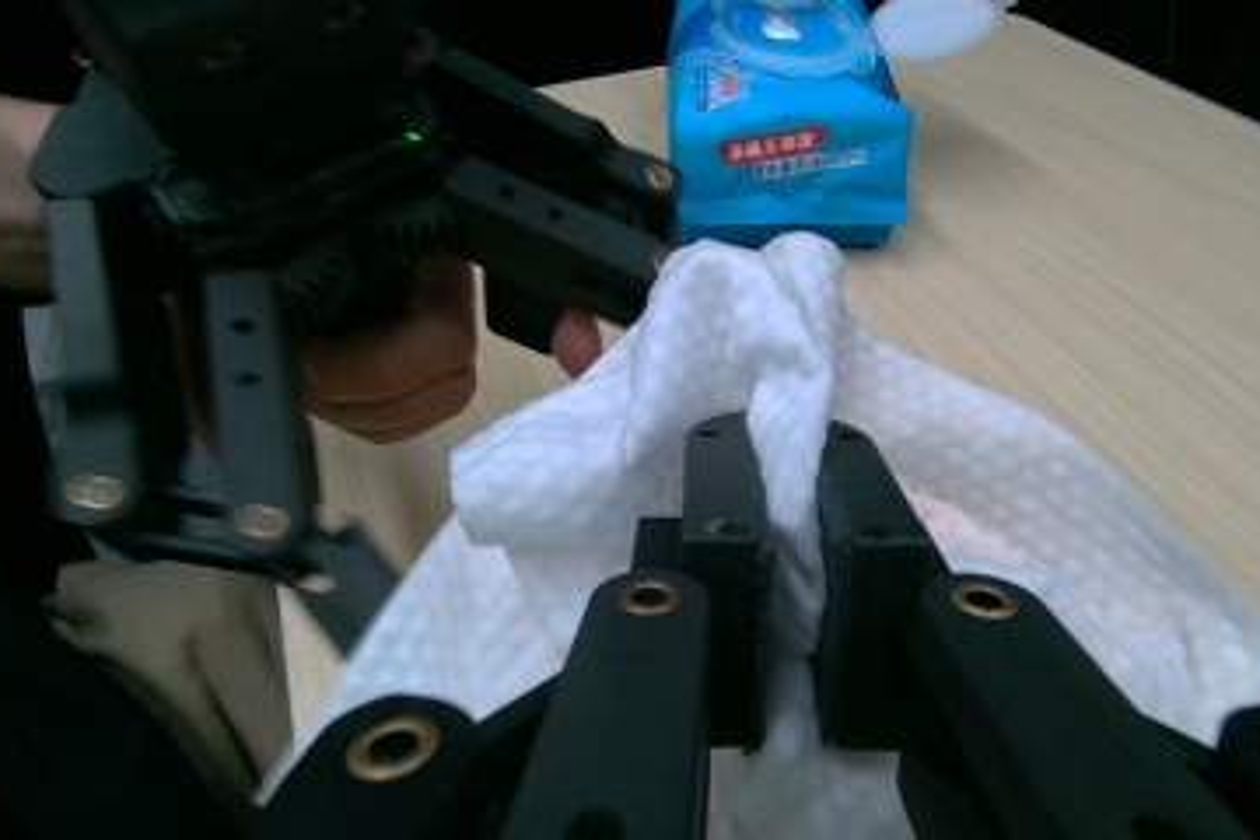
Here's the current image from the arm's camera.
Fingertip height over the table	12.7 cm
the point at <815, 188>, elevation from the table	3.5 cm
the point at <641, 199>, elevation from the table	12.8 cm
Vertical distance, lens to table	21.2 cm
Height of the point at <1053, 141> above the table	0.0 cm
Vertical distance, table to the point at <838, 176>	4.0 cm
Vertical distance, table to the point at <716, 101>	6.8 cm
